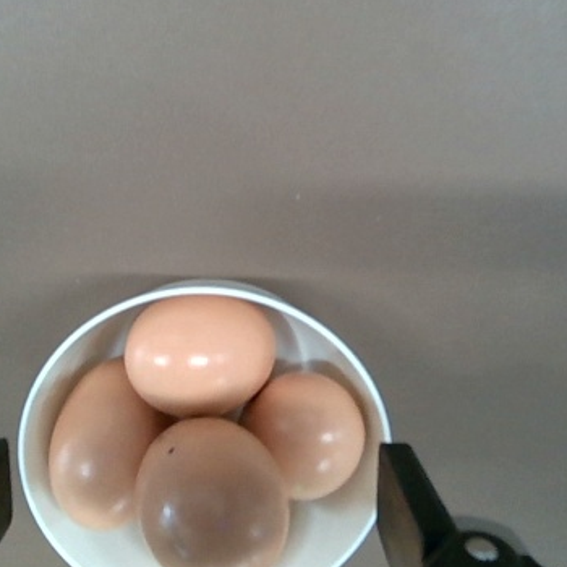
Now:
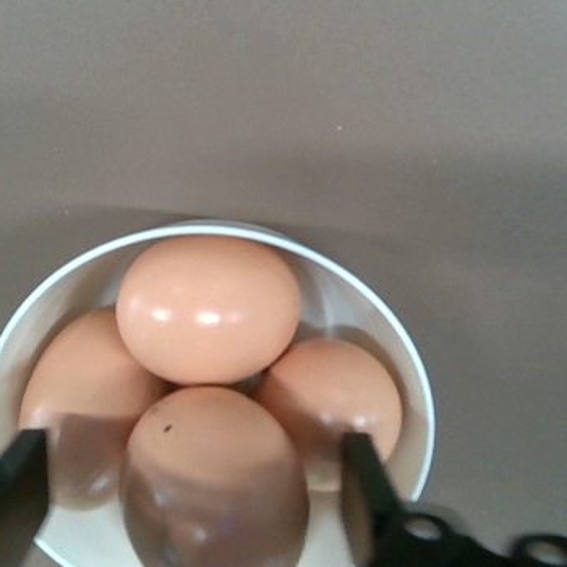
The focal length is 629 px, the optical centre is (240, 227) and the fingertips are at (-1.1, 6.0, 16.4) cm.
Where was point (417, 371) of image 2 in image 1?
[372, 395]
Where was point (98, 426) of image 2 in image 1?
[115, 456]
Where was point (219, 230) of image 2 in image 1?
[206, 290]
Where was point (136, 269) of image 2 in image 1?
[139, 326]
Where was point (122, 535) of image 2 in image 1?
[139, 545]
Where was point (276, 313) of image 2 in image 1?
[255, 354]
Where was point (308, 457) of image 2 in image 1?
[287, 469]
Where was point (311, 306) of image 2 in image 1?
[288, 346]
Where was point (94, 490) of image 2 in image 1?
[116, 509]
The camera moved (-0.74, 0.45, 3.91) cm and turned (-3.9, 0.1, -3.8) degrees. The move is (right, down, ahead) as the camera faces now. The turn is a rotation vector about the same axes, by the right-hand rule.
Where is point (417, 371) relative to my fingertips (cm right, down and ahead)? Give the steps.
Match in image 1: (372, 395)
Lens distortion: small
Corrected for the turn = (372, 395) rotated by (3.9, -0.1, 3.8) degrees = (359, 358)
Disparity in x = 359 - 417 = -58 px
Pixels from centre = 359 - 240 = 119 px
Depth = (focal length * move right - pixels from centre * move ahead) / disparity = (629 * (-0.74) - 119 * 3.91) / (-58) = (-465.46 - 465.29) / (-58) = -930.75 / (-58) = 16.0 cm
Right of the camera = (x - centre x) * depth / focal length = (417 - 240) * 16.0 / 629 = 4.5 cm
Down from the camera = (y - centre y) * depth / focal length = (371 - 227) * 16.0 / 629 = 3.7 cm
From the fingertips = (right, down, depth) - fingertips = (4.5, 3.7, 16.0) - (-1.1, 6.0, 16.4) = (5.6, -2.3, -0.4) cm
Between the fingers? no
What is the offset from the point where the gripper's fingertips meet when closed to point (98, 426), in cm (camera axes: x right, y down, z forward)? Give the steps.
Match in image 1: (115, 456)
Lens distortion: small
Corrected for the turn = (115, 456) rotated by (3.9, -0.1, 3.8) degrees = (103, 400)
Disparity in y = 400 - 426 = -26 px
Pixels from centre = 400 - 227 = 173 px
Depth = (focal length * move down - pixels from centre * move ahead) / disparity = (629 * 0.45 - 173 * 3.91) / (-26) = (283.05 - 676.43) / (-26) = -393.38 / (-26) = 15.1 cm
Right of the camera = (x - centre x) * depth / focal length = (98 - 240) * 15.1 / 629 = -3.4 cm
Down from the camera = (y - centre y) * depth / focal length = (426 - 227) * 15.1 / 629 = 4.8 cm
From the fingertips = (right, down, depth) - fingertips = (-3.4, 4.8, 15.1) - (-1.1, 6.0, 16.4) = (-2.3, -1.2, -1.3) cm
Between the fingers? maybe
